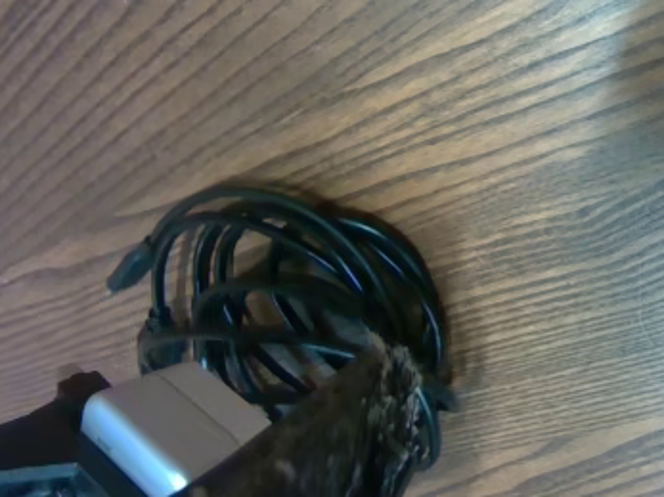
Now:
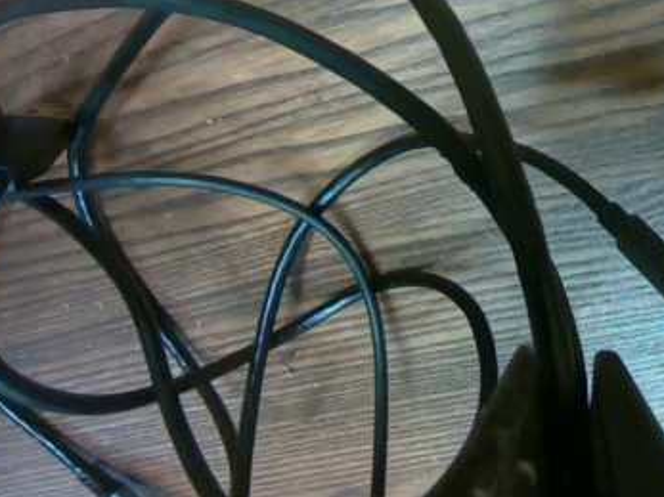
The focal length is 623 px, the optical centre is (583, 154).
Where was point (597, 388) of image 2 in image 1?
on the gripper
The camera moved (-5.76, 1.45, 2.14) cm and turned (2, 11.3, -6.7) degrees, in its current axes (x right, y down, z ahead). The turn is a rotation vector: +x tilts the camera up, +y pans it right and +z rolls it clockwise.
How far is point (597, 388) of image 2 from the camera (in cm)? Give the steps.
Same point in image 1: it moves with the camera, so can't triangulate
Depth by eye ≈ 8.0 cm
